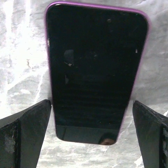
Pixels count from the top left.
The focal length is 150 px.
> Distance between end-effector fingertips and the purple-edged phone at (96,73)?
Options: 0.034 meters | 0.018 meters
0.034 meters
